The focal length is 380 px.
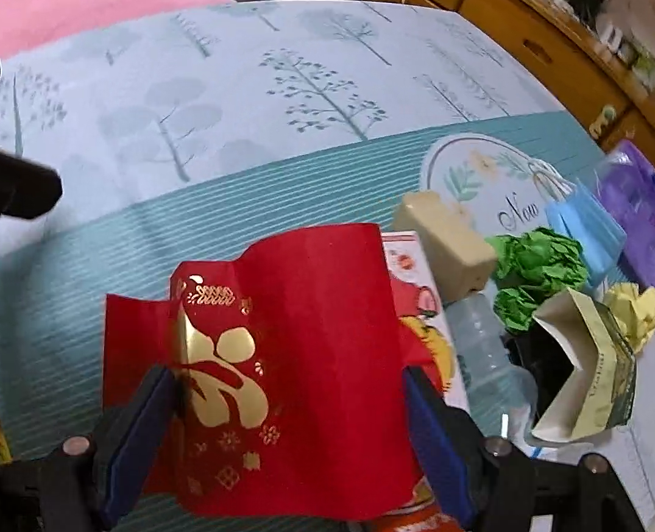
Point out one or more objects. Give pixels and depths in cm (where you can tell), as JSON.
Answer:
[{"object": "open box", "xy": [583, 370], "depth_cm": 15.7}, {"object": "red envelope", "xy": [284, 370], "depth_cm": 10.8}, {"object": "clear bottle", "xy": [485, 345]}]

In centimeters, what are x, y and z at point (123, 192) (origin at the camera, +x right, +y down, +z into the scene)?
(-11.3, -4.2, 18.4)

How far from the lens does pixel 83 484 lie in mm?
57

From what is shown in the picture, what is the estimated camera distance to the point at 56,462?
0.190ft

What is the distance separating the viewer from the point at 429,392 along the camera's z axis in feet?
0.326

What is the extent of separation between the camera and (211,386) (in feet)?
0.356

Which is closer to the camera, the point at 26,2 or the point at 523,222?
the point at 523,222

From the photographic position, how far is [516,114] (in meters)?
0.355

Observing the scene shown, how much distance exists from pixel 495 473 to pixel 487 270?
0.120 meters

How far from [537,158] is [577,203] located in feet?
0.216

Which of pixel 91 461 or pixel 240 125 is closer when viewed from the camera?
pixel 91 461

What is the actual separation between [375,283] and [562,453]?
7.62 inches

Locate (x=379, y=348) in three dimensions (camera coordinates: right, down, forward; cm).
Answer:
(1.6, 2.4, 10.8)

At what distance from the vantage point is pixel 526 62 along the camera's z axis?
27.71 inches

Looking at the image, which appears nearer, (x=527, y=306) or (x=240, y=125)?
(x=527, y=306)

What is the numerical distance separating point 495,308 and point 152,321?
192 mm

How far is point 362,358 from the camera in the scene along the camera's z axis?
0.347 feet

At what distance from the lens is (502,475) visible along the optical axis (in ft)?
0.213
